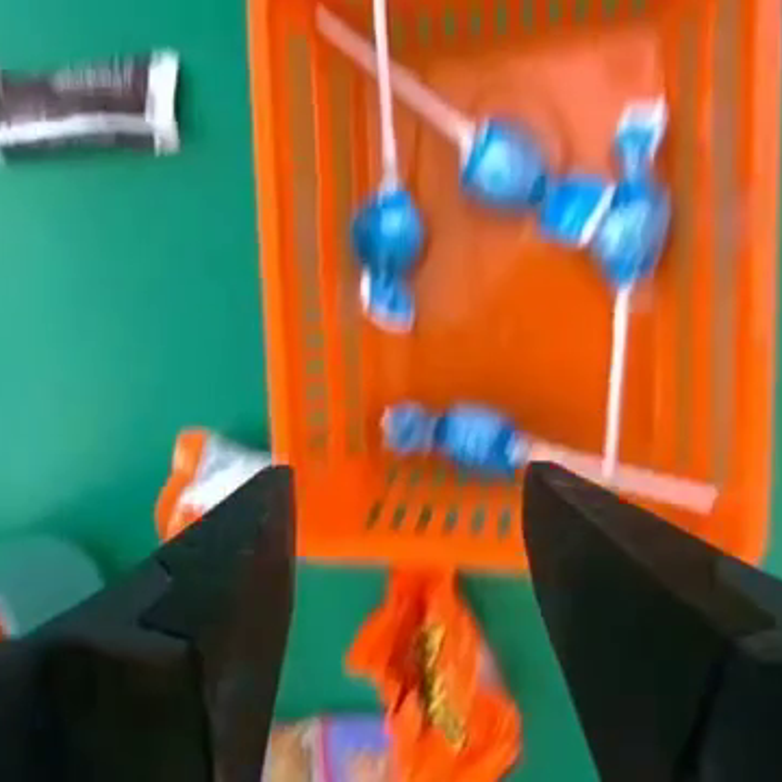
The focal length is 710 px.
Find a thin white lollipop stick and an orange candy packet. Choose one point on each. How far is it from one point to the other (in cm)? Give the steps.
Thin white lollipop stick: pixel (431, 107), depth ~ 21.0 cm
Orange candy packet: pixel (420, 652), depth ~ 22.0 cm
Gap in the image plane ~ 16.6 cm
Depth gap = 22.0 - 21.0 = 1.0 cm
Total distance = sqrt(gap in the image plane**2 + depth gap**2) = sqrt(16.6**2 + 1.0**2) = 16.6 cm
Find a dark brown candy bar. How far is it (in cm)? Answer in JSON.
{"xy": [103, 105], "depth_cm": 23.2}
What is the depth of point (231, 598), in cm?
6.8
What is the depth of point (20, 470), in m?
0.276
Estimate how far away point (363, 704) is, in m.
0.245
